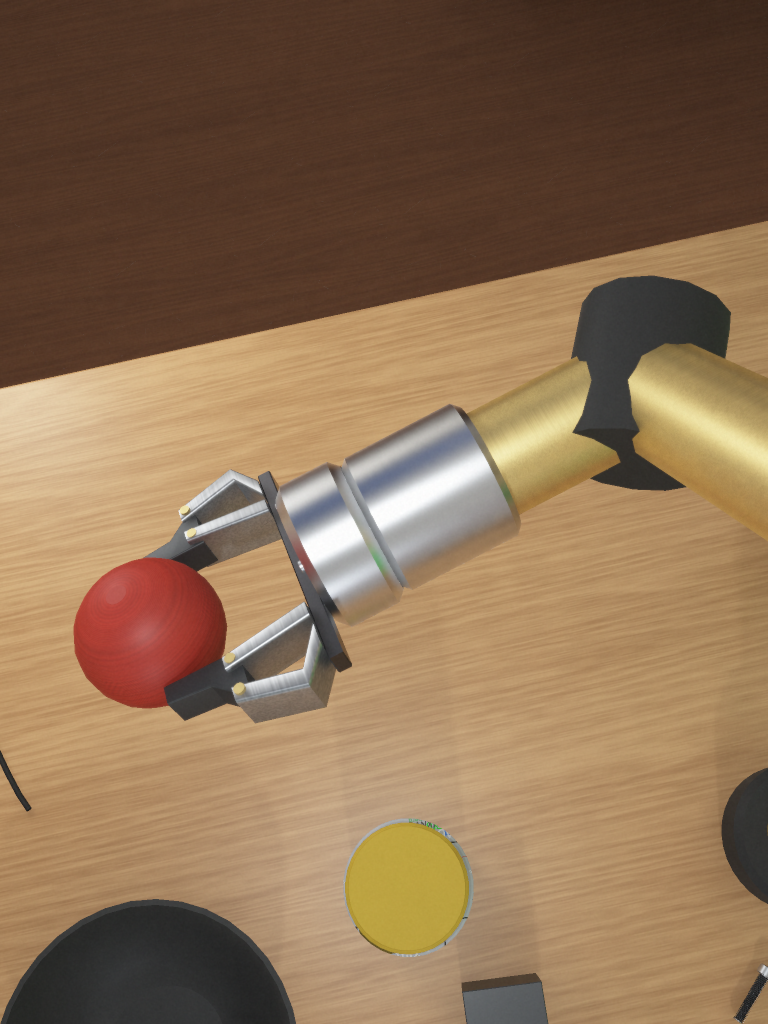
(1) Measure how far the point at (45, 957) and the bolt at (752, 993) are from each other. Use cm.
Solution: 38.2 cm
(2) How far apart are the point at (39, 1013) and the point at (267, 307) in real space, point to point, in cm?
Solution: 134.7 cm
(3) Range to the point at (248, 254), in cm?
Solution: 179.5 cm
(4) which one is more distant the point at (267, 307) or the point at (642, 292)
Solution: the point at (267, 307)
(5) depth of the point at (45, 957)
Use cm.
Solution: 55.4 cm
